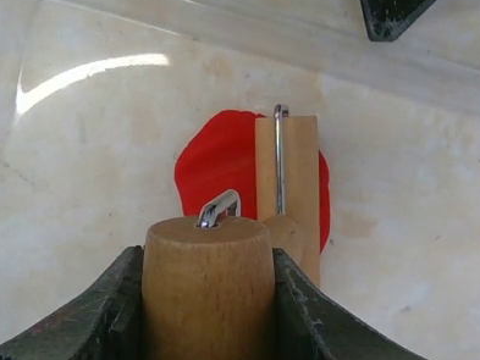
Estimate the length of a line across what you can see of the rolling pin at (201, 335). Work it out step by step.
True size ≈ 2.8 cm
Opposite edges: (143, 336), (273, 334)
Apparent size = sqrt((273 - 143)^2 + (336 - 334)^2) = 130 px
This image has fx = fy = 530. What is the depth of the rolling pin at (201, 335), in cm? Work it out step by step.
Distance = focal length * true size / apparent size = 530 * 2.8 / 130 = 11.4 cm
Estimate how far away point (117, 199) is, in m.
0.275
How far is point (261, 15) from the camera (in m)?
0.269
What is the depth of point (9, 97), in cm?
26.3
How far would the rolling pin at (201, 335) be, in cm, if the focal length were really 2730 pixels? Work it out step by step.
Distance = focal length * true size / apparent size = 2730 * 2.8 / 130 = 58.8 cm
